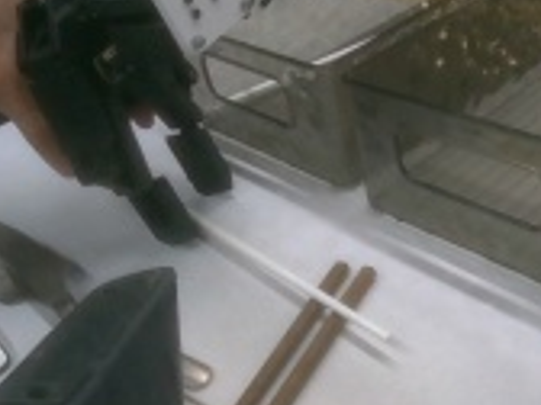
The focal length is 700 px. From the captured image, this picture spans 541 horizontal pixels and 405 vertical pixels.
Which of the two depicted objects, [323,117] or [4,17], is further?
[323,117]

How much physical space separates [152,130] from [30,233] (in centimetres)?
12.0

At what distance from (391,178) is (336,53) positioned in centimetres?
22.2

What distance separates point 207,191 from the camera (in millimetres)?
416

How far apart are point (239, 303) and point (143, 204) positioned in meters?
0.076

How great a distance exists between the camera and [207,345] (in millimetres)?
320

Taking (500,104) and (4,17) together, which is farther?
(500,104)

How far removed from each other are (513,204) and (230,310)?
0.150 m

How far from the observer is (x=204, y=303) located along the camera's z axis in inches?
13.57

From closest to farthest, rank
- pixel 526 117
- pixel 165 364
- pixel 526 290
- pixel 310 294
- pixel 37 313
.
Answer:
pixel 165 364 → pixel 526 290 → pixel 310 294 → pixel 37 313 → pixel 526 117

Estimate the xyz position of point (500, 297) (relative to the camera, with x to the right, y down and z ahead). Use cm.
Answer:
(10.3, 4.2, 30.1)

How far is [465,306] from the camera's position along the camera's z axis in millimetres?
301

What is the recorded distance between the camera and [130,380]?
0.078 meters

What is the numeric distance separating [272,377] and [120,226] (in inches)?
6.40

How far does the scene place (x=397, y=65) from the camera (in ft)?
1.190

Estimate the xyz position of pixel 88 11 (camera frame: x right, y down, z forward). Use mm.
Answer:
(-78, -82, 322)

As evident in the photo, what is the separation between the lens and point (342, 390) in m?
0.280

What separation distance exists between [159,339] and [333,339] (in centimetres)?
22.5

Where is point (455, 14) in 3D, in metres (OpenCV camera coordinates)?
(0.101, -0.102, 0.382)

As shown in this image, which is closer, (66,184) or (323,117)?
(323,117)

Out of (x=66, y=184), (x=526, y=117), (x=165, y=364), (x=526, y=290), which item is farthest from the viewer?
(x=66, y=184)

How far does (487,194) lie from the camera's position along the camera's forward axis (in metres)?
0.350

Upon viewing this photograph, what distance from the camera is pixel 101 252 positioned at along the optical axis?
1.312 ft
